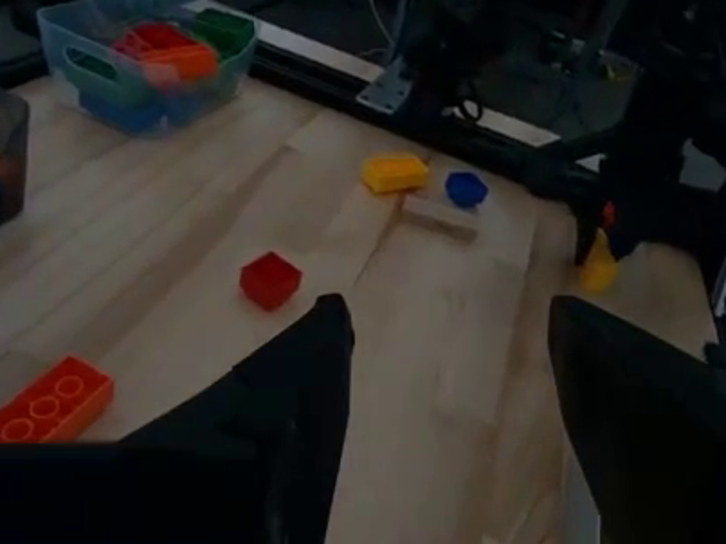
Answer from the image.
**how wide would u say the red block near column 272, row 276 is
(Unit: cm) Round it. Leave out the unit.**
4

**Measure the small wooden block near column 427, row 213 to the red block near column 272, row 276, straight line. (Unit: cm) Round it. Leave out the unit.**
19

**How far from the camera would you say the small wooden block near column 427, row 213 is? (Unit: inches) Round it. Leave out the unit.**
22

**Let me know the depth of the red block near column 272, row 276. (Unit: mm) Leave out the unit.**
424

